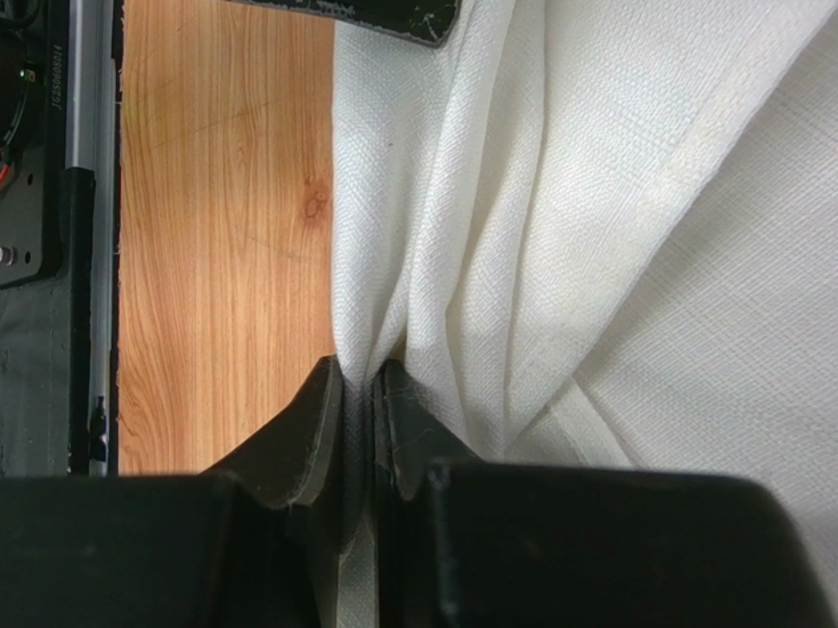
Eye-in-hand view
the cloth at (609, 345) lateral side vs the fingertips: Right.
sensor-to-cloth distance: 12.3 cm.
